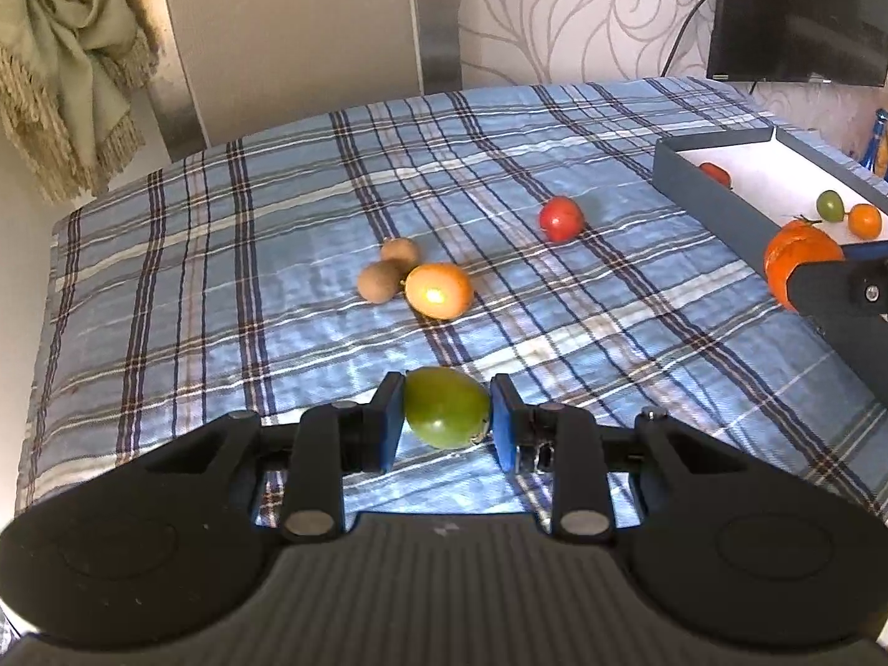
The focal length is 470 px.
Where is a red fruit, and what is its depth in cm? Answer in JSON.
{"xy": [561, 218], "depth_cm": 30.1}
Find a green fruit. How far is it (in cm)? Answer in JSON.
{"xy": [447, 407], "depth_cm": 14.1}
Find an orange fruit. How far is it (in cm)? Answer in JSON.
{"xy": [438, 290], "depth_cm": 25.3}
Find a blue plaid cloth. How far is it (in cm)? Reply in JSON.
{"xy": [232, 259], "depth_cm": 32.4}
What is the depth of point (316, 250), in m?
0.33
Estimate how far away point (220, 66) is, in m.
0.47
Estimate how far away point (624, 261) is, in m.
0.29
